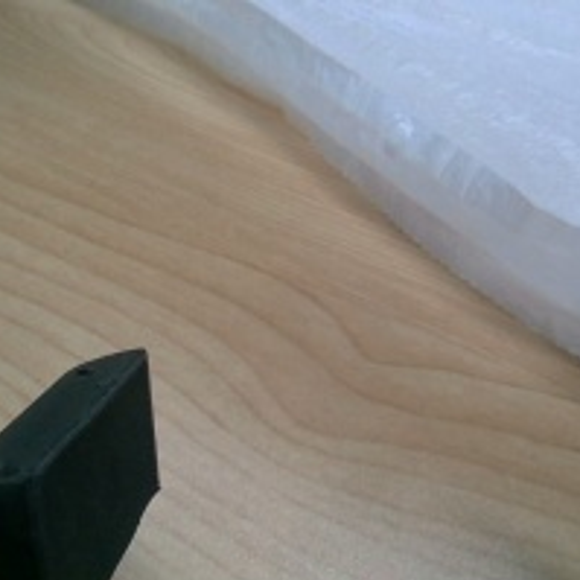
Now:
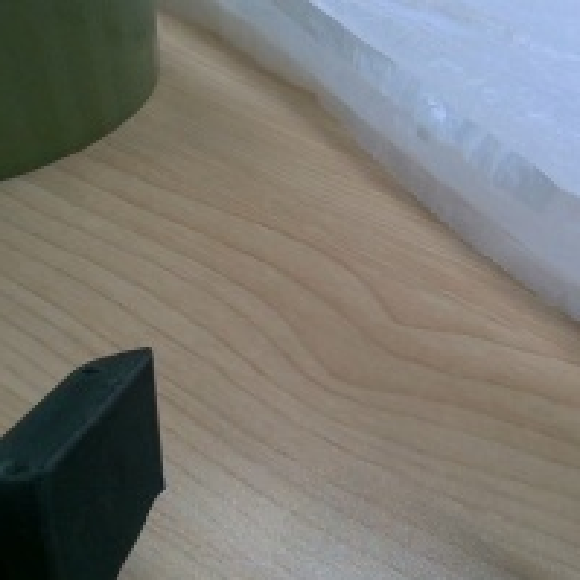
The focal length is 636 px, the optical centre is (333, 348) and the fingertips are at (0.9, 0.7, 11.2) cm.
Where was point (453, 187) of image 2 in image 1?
[425, 206]
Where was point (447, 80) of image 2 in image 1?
[416, 87]
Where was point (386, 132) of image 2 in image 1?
[353, 149]
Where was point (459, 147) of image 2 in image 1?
[428, 163]
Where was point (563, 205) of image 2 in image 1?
[541, 225]
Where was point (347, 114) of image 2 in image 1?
[314, 131]
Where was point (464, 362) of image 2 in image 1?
[442, 402]
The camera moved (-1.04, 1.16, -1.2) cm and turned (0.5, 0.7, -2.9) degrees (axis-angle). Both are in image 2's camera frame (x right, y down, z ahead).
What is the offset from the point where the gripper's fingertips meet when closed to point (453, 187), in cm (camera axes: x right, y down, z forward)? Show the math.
In image 1: (425, 206)
Lens distortion: small
With the camera's turn undone = (425, 206) rotated by (-0.5, -0.7, 2.9) degrees = (424, 217)
Parallax in y = 217 − 187 = 30 px
Pixels from centre = 217 − 348 = -131 px
Depth = (focal length × move down − pixels from centre × move ahead) ÷ parallax = (636 × 1.16 − (-131) × (-1.2)) ÷ 30 = (737.76 − 157.2) ÷ 30 = 580.56 ÷ 30 = 19.4 cm
Right of the camera = (x − centre x) × depth ÷ focal length = (453 − 333) × 19.4 ÷ 636 = 3.7 cm
Down from the camera = (y − centre y) × depth ÷ focal length = (187 − 348) × 19.4 ÷ 636 = -4.9 cm
Offset = (right, down, depth) − fingertips = (3.7, -4.9, 19.4) − (0.9, 0.7, 11.2) = (2.8, -5.6, 8.2) cm
Between the fingers? no
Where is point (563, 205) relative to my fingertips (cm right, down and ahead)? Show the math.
In image 1: (541, 225)
Lens distortion: small
With the camera's turn undone = (541, 225) rotated by (-0.5, -0.7, 2.9) degrees = (538, 242)
Parallax in y = 242 − 205 = 37 px
Pixels from centre = 242 − 348 = -106 px
Depth = (focal length × move down − pixels from centre × move ahead) ÷ parallax = (636 × 1.16 − (-106) × (-1.2)) ÷ 37 = (737.76 − 127.2) ÷ 37 = 610.56 ÷ 37 = 16.5 cm
Right of the camera = (x − centre x) × depth ÷ focal length = (563 − 333) × 16.5 ÷ 636 = 6.0 cm
Down from the camera = (y − centre y) × depth ÷ focal length = (205 − 348) × 16.5 ÷ 636 = -3.7 cm
Offset = (right, down, depth) − fingertips = (6.0, -3.7, 16.5) − (0.9, 0.7, 11.2) = (5.1, -4.4, 5.3) cm
Between the fingers? no
